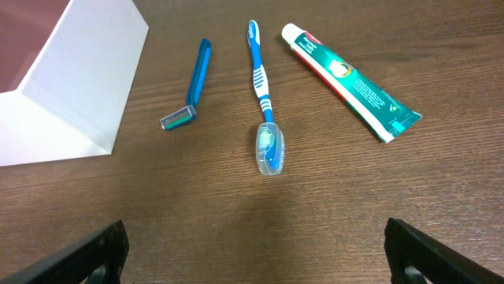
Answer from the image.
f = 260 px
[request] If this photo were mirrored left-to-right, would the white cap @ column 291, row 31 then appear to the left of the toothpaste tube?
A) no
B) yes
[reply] A)
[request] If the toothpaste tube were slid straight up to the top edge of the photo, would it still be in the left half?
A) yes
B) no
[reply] B)
